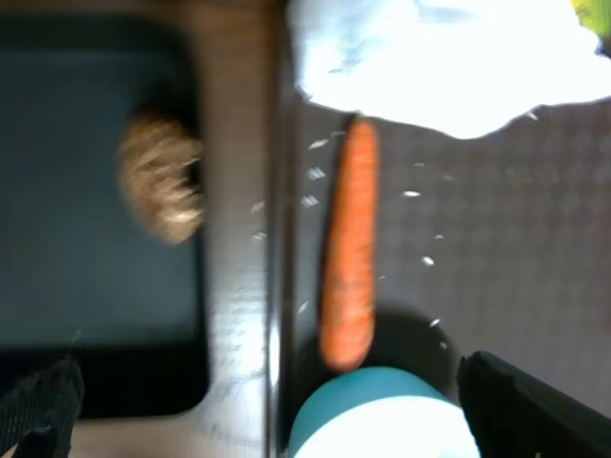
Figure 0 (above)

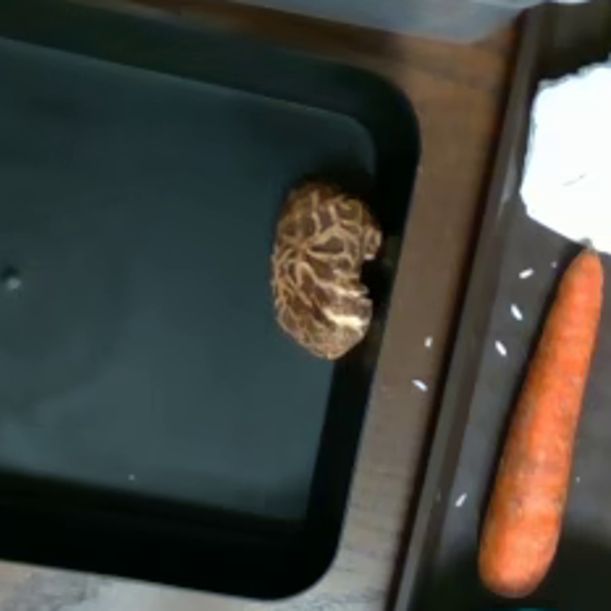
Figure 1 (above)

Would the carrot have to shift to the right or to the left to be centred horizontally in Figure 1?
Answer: left
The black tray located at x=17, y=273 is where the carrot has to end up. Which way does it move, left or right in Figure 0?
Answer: left
